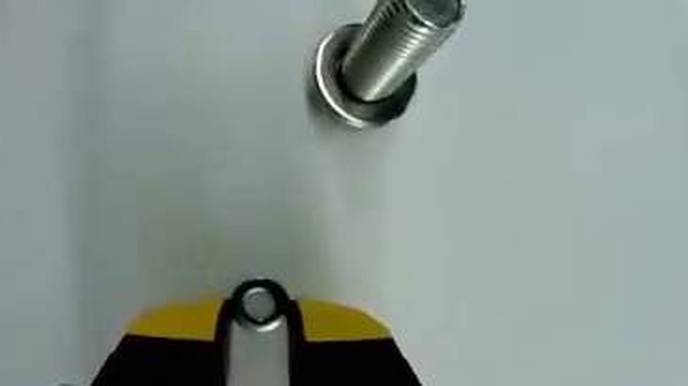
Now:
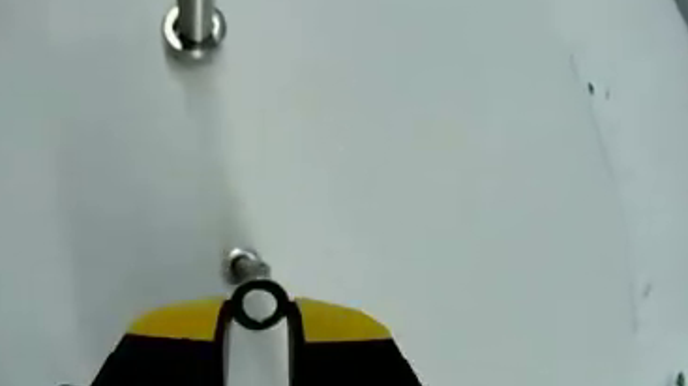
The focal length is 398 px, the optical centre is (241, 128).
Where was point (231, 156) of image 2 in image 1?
[386, 279]
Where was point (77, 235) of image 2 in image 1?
hidden
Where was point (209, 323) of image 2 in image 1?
on the gripper
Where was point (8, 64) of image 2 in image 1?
[34, 87]
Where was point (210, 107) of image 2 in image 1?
[364, 199]
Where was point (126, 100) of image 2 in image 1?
[228, 174]
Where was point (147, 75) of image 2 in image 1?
[264, 134]
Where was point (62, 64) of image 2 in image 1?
[121, 98]
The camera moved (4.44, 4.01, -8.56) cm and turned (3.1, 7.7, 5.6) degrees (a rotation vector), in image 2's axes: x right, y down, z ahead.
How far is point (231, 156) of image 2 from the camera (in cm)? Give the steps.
Same point in image 1: (386, 279)
Lens distortion: too large to triangulate
Depth ≈ 21.4 cm
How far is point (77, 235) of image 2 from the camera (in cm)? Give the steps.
Same point in image 1: hidden, so can't triangulate
Depth ≈ 19.2 cm
